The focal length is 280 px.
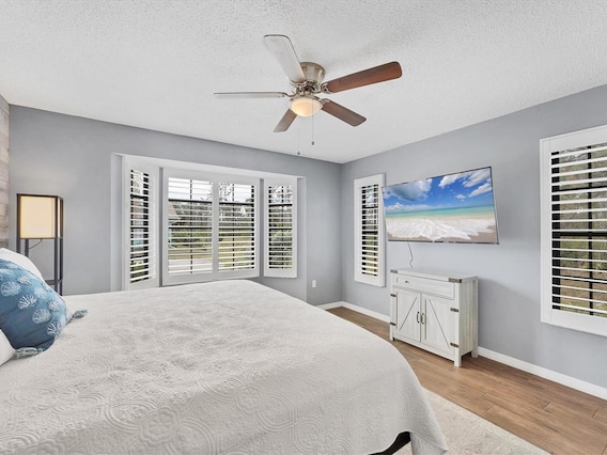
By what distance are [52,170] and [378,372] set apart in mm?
3511

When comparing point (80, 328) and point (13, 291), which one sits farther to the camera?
point (80, 328)

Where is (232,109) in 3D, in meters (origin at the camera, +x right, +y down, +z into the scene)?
(-0.71, -1.17, 2.79)

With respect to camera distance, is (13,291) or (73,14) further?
(73,14)

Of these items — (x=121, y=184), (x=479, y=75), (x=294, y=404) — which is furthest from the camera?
(x=121, y=184)

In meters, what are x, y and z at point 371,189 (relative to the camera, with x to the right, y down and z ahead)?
(1.07, -0.60, 4.56)

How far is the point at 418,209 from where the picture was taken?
11.4ft

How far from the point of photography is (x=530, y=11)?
5.33ft

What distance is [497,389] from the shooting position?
256cm

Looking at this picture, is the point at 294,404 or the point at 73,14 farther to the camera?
the point at 73,14

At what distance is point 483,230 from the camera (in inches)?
116

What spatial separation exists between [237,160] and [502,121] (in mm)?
3163

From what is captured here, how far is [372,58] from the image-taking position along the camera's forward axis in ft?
6.57

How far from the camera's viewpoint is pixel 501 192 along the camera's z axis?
3098mm

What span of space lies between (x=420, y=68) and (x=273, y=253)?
3297mm

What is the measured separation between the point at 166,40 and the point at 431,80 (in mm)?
1966

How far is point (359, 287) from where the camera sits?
478 cm

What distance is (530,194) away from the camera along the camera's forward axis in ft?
9.47

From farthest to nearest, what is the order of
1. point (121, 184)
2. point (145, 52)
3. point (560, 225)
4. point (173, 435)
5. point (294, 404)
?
point (121, 184) > point (560, 225) > point (145, 52) > point (294, 404) > point (173, 435)

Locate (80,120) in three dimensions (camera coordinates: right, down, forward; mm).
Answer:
(-2386, -1149, 2941)

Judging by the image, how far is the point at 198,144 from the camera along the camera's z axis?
3.67 m

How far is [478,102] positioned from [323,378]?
2.84 m

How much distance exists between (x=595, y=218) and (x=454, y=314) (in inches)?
55.8
